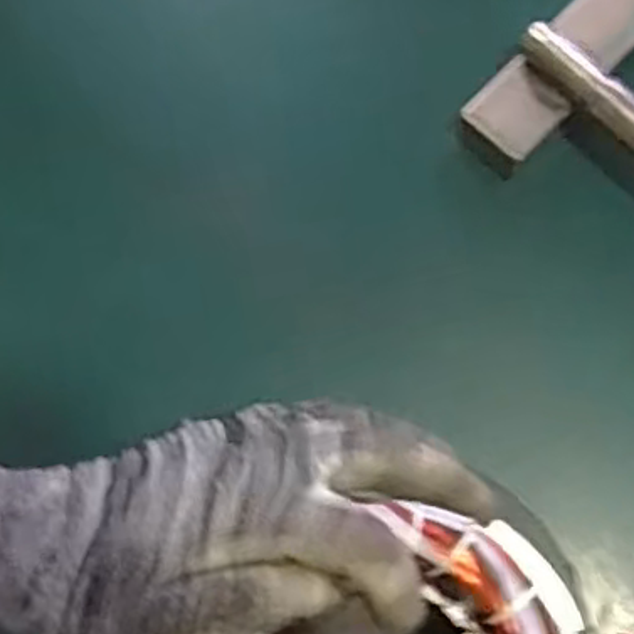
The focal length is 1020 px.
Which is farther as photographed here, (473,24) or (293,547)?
(473,24)

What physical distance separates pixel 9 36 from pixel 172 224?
134 millimetres

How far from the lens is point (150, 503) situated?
1.029ft

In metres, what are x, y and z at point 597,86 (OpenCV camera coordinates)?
(0.134, -0.110, 0.481)

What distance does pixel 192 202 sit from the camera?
0.536m

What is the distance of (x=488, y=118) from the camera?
1.638 feet

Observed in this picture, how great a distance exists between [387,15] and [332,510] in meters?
0.318

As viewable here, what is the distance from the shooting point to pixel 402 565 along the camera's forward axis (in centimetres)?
30.7

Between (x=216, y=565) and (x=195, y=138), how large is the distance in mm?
290

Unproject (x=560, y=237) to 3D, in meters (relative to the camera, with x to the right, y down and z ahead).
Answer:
(0.123, -0.040, 0.510)

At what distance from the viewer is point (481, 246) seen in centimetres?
51.5

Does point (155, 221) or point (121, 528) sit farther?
point (155, 221)

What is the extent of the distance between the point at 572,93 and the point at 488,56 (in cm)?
5.7

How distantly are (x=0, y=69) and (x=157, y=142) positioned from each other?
9.0 centimetres

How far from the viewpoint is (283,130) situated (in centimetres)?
53.4

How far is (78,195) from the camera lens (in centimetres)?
54.0

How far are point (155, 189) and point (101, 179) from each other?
1.10 inches

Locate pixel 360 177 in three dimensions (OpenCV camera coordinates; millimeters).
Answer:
(23, -71, 526)

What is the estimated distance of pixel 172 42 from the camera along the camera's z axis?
547 mm

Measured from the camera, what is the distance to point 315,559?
0.301 metres
